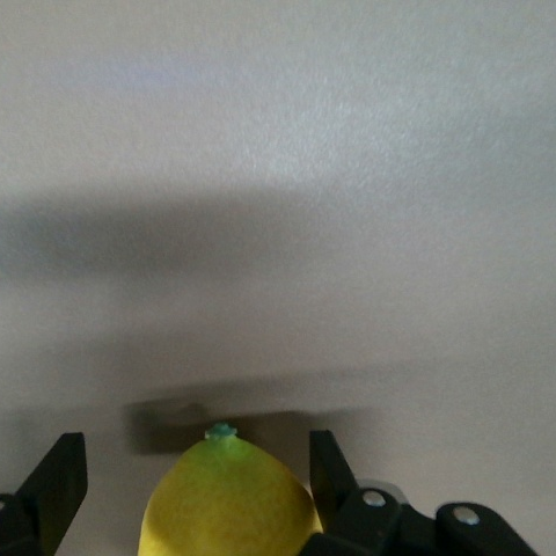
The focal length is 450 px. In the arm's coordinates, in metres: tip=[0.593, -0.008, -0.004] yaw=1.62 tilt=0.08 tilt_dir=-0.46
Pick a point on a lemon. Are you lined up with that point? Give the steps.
Lemon: pixel (227, 497)
Where the gripper would land: (198, 442)
Error right in the picture: about 0.012 m
Error up in the picture: about 0.004 m
Picture right, in the arm's axes = (cos(yaw), sin(yaw)) = (cos(1.62), sin(1.62)) = (-0.049, 0.999)
Picture up, in the arm's axes = (-sin(yaw), cos(yaw)) = (-0.999, -0.049)
Move = error right * picture right + error up * picture up = 0.012 * (-0.049, 0.999) + 0.004 * (-0.999, -0.049) = (-0.005, 0.012) m
Target = tip + move = (0.593, -0.008) + (-0.005, 0.012) = (0.588, 0.004) m
Length of the move = sqrt((-0.005)^2 + 0.012^2) = 0.013 m
Lined up (within 0.02 m)? 0.013 < 0.02, so yes
